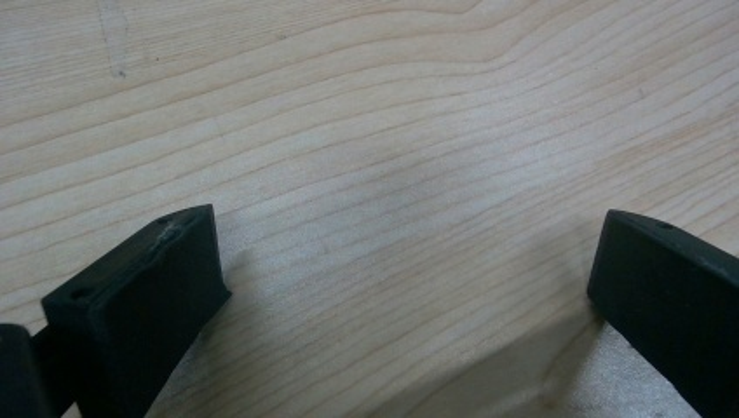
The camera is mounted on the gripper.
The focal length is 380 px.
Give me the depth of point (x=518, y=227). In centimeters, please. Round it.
10
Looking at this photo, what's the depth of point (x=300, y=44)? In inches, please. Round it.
5
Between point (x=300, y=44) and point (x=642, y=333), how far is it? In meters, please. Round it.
0.13
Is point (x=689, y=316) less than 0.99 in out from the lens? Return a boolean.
False
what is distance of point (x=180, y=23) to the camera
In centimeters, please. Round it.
13
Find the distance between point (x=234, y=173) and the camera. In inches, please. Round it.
4
